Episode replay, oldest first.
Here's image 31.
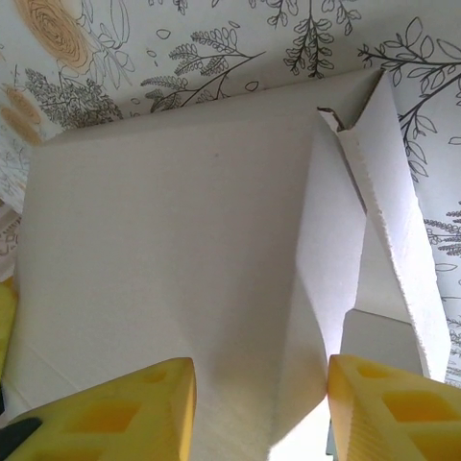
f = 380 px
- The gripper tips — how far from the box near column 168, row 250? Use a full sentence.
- The gap between the jaw tips and the box near column 168, row 250 is about 5.4 centimetres.
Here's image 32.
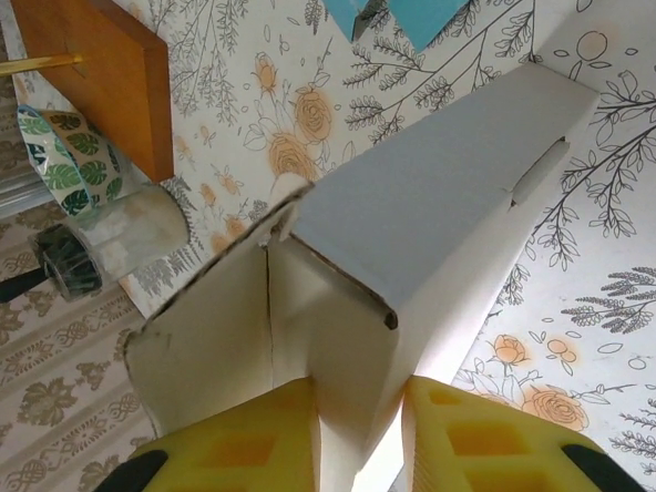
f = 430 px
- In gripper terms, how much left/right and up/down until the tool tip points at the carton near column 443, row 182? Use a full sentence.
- Before approaching the carton near column 443, row 182, the arm must first move 1.6 centimetres right and 4.4 centimetres up.
